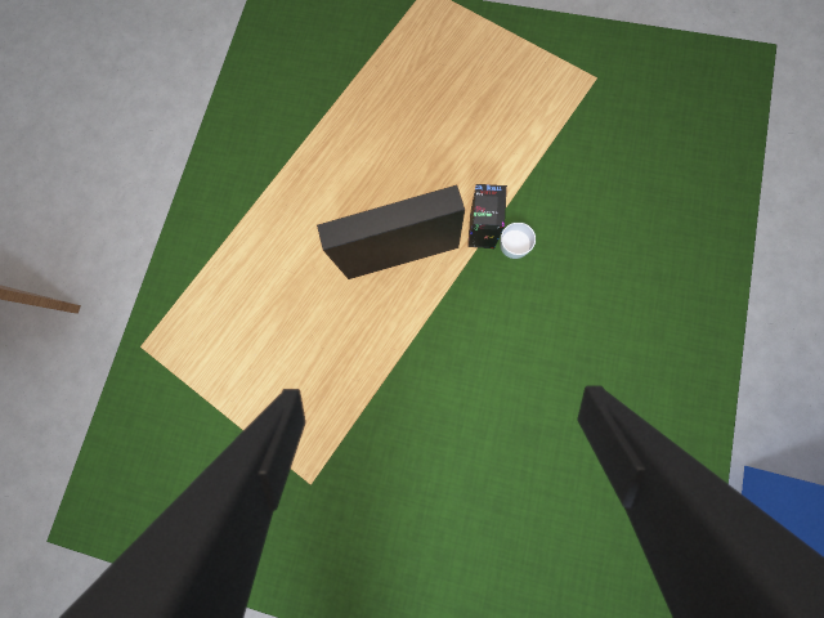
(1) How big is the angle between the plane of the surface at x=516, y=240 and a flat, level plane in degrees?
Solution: approximately 0°
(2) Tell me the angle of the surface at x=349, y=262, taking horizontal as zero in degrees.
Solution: approximately 90°
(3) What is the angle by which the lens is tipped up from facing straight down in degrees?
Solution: approximately 11°
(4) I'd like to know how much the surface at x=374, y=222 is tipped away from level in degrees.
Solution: approximately 0°
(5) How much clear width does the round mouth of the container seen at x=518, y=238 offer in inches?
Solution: approximately 1.6 inches
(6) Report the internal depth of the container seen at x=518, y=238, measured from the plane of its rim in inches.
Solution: approximately 0.8 inches
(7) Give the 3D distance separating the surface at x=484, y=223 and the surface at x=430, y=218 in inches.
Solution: approximately 3.0 inches
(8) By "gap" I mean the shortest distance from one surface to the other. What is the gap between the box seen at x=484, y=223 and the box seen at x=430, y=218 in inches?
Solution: approximately 0.5 inches
